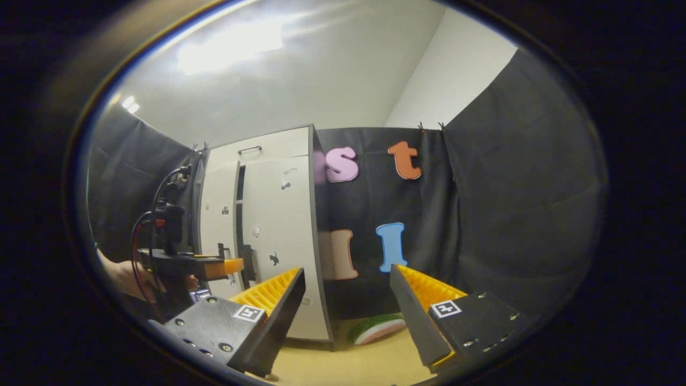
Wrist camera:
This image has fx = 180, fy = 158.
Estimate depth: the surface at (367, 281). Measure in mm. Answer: 818 millimetres
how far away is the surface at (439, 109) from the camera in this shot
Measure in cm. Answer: 107.6 centimetres
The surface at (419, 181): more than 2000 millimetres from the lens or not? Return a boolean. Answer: false
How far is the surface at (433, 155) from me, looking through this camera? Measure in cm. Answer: 99.4 centimetres
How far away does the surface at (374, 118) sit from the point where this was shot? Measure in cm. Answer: 230.8 centimetres
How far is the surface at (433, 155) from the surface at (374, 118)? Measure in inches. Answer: 66.0 inches
